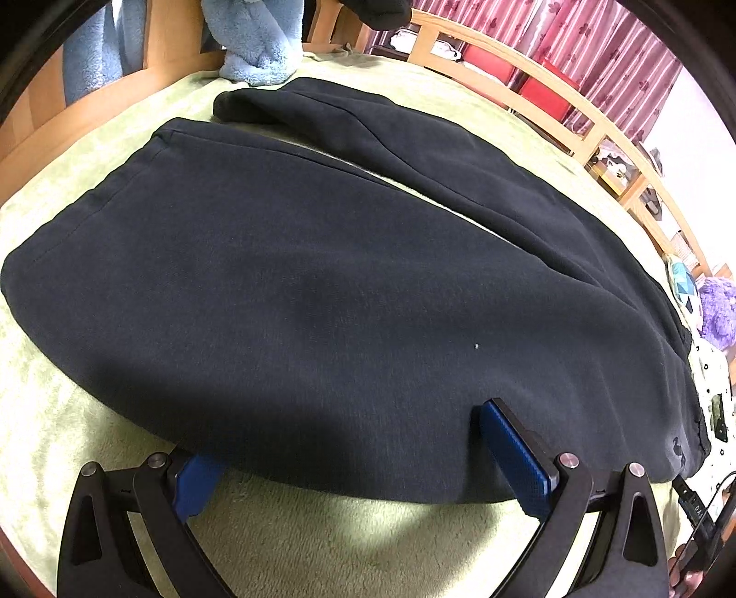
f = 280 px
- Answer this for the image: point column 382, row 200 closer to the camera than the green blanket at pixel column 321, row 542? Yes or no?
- no
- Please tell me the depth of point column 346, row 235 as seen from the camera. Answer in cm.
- ~15.2 centimetres
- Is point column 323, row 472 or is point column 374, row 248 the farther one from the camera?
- point column 374, row 248
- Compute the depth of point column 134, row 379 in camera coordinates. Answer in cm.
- ~8.2 centimetres
